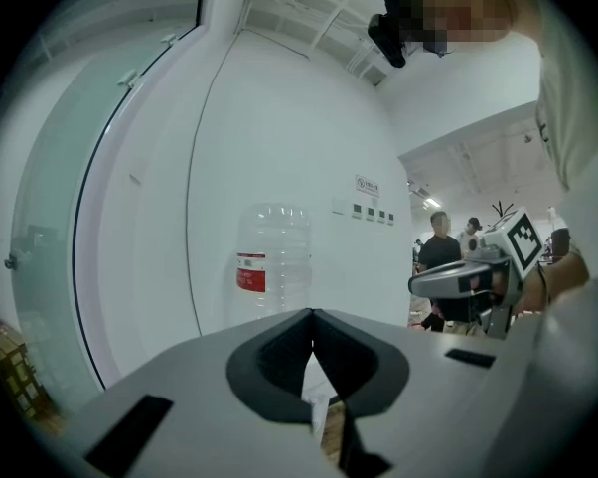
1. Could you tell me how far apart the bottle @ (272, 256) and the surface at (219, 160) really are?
54.3 cm
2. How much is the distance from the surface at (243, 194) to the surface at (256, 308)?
48.8 cm
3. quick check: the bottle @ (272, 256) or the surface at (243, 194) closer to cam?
the bottle @ (272, 256)
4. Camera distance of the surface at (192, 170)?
54.6 cm
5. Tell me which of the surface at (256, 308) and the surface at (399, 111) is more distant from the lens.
the surface at (399, 111)
